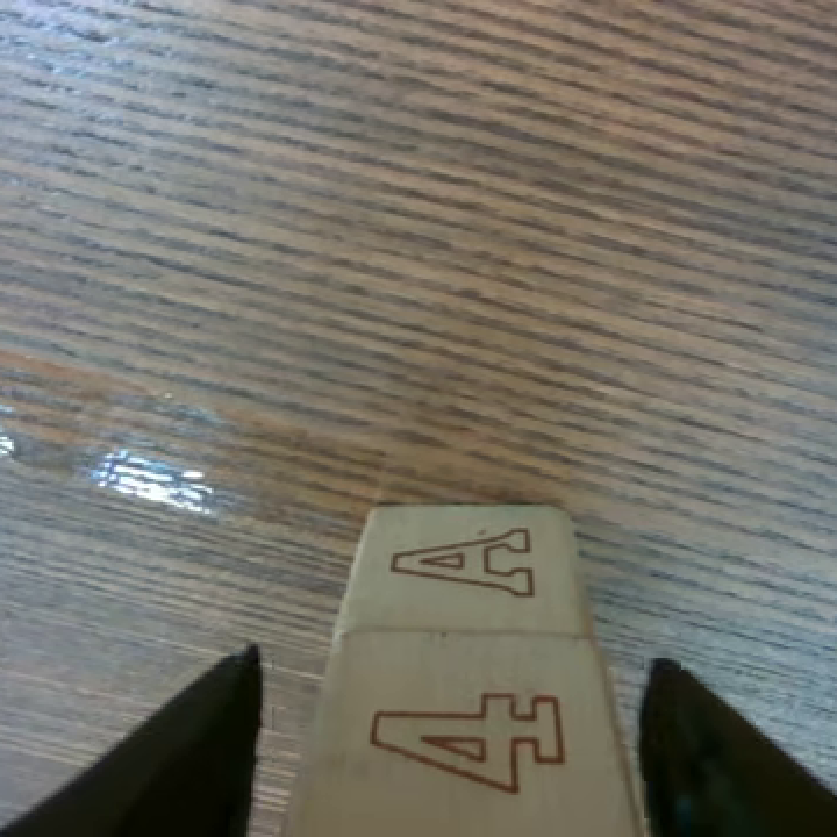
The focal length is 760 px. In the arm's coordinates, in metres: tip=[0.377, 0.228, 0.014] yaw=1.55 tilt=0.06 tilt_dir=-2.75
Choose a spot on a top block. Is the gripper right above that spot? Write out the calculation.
Top block: at (466, 568)
Going straight down, the gripper lands at: (454, 583)
Gap right in the image ≈ 0.003 m
Gap up in the image ≈ 0.014 m
Image right, in the arm's axes = (cos(yaw), sin(yaw)) = (cos(1.55), sin(1.55)) = (0.021, 1.000)
Image up, in the arm's axes = (-sin(yaw), cos(yaw)) = (-1.000, 0.021)
Move = gap right × image right + gap up × image up = 0.003 × (0.021, 1.000) + 0.014 × (-1.000, 0.021) = (-0.014, 0.003) m
New position = tip + move = (0.377, 0.228) + (-0.014, 0.003) = (0.363, 0.231) m
Distance to move = √((-0.014)² + 0.003²) = 0.014 m
Lined up (within 0.02 m)? 0.014 < 0.02, so yes
